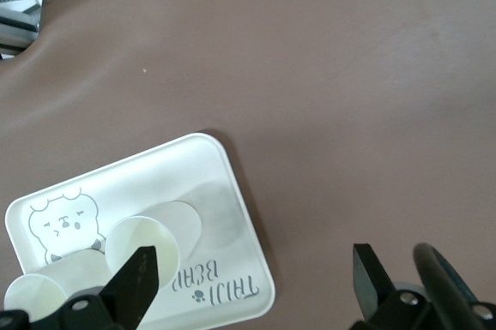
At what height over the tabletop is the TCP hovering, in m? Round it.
0.21
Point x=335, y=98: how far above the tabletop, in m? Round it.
0.00
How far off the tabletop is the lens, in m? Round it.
0.36
